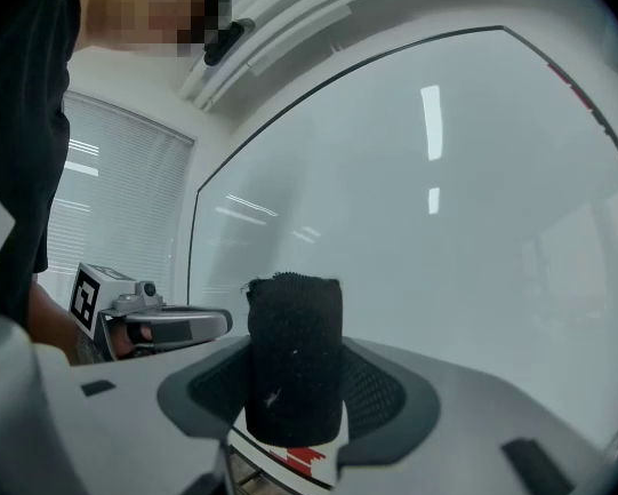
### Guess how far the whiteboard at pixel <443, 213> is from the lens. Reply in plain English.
Somewhere near 193mm.

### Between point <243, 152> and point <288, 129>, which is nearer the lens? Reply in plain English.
The nearer one is point <288, 129>.

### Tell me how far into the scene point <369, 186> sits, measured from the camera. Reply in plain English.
It's about 258mm away.

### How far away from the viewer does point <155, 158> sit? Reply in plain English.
Maybe 835mm.

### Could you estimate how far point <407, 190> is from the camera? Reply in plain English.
Maybe 224mm.

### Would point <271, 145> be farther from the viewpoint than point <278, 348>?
Yes

